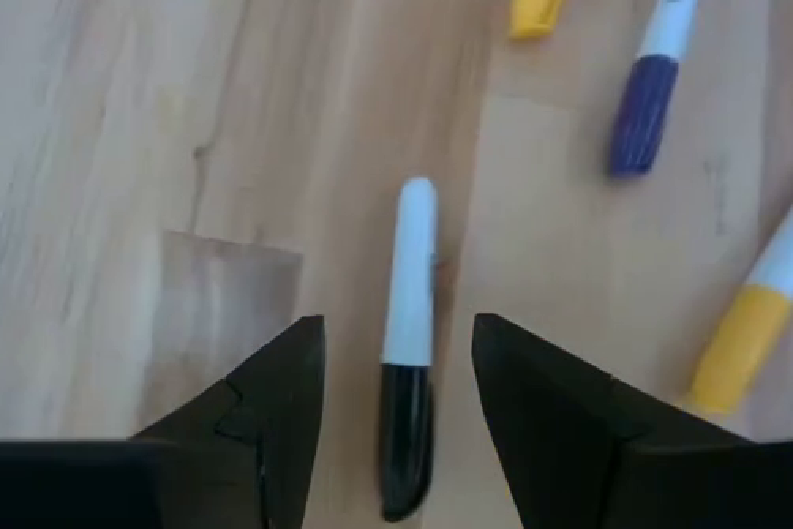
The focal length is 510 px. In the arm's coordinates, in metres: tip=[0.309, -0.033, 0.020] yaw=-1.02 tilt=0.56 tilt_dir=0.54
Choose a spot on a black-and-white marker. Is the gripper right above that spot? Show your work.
Black-and-white marker: at (400, 341)
Where the gripper would land: (396, 344)
Gap right in the image ≈ 0.001 m
Gap up in the image ≈ 0.001 m
Image right, in the arm's axes = (cos(yaw), sin(yaw)) = (cos(-1.02), sin(-1.02)) = (0.523, -0.852)
Image up, in the arm's axes = (-sin(yaw), cos(yaw)) = (0.852, 0.523)
Move = gap right × image right + gap up × image up = 0.001 × (0.523, -0.852) + 0.001 × (0.852, 0.523) = (0.001, 0.000) m
Goal = tip + move = (0.309, -0.033) + (0.001, 0.000) = (0.310, -0.033) m
Length of the move = √(0.001² + 0.000²) = 0.001 m
Lined up (within 0.02 m)? 0.001 < 0.02, so yes
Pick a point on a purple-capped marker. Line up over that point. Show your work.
Purple-capped marker: at (651, 71)
Where the gripper would land: (396, 344)
Gap right in the image ≈ 0.075 m
Gap up in the image ≈ 0.077 m
Image right, in the arm's axes = (cos(yaw), sin(yaw)) = (cos(-1.02), sin(-1.02)) = (0.523, -0.852)
Image up, in the arm's axes = (-sin(yaw), cos(yaw)) = (0.852, 0.523)
Move = gap right × image right + gap up × image up = 0.075 × (0.523, -0.852) + 0.077 × (0.852, 0.523) = (0.105, -0.024) m
Goal = tip + move = (0.309, -0.033) + (0.105, -0.024) = (0.414, -0.057) m
Length of the move = √(0.105² + (-0.024)²) = 0.108 m
Already lined up (within 0.02 m)? 0.108 ≥ 0.02, so no
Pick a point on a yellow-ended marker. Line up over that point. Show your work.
Yellow-ended marker: at (774, 285)
Where the gripper would land: (396, 344)
Gap right in the image ≈ 0.104 m
Gap up in the image ≈ 0.017 m
Image right, in the arm's axes = (cos(yaw), sin(yaw)) = (cos(-1.02), sin(-1.02)) = (0.523, -0.852)
Image up, in the arm's axes = (-sin(yaw), cos(yaw)) = (0.852, 0.523)
Move = gap right × image right + gap up × image up = 0.104 × (0.523, -0.852) + 0.017 × (0.852, 0.523) = (0.069, -0.080) m
Goal = tip + move = (0.309, -0.033) + (0.069, -0.080) = (0.378, -0.113) m
Length of the move = √(0.069² + (-0.080)²) = 0.106 m
Already lined up (within 0.02 m)? 0.106 ≥ 0.02, so no
